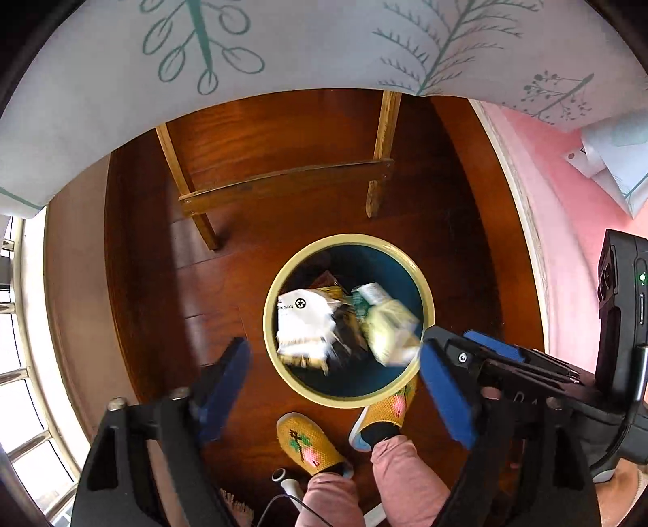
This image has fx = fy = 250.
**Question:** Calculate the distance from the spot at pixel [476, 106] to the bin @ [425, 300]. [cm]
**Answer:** 43.1

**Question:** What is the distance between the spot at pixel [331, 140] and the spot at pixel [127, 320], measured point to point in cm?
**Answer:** 72.7

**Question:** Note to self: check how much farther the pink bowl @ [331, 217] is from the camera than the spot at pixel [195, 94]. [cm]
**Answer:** no pink bowl visible

